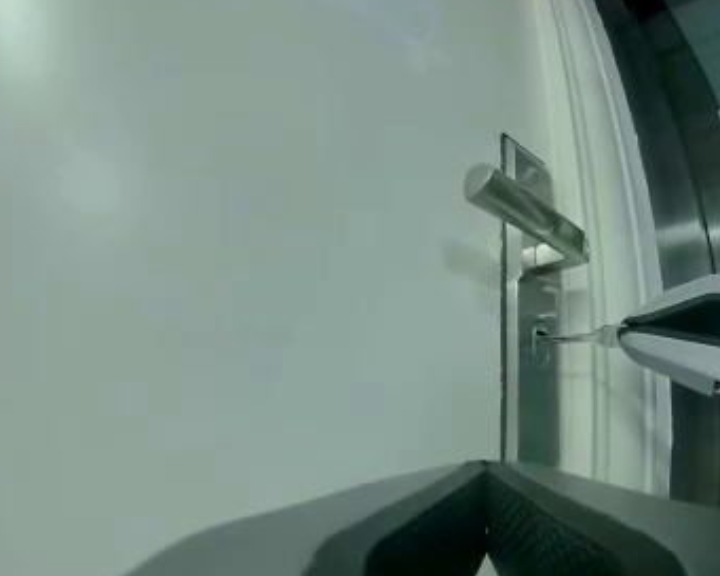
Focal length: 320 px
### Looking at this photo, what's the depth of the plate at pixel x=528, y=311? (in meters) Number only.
0.232

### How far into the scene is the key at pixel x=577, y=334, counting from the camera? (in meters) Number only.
0.239

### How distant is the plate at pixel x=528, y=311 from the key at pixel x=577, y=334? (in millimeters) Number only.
63

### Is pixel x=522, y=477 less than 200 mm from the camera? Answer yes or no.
Yes.

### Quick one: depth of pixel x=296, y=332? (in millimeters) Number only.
174

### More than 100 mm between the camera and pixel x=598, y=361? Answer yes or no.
Yes.

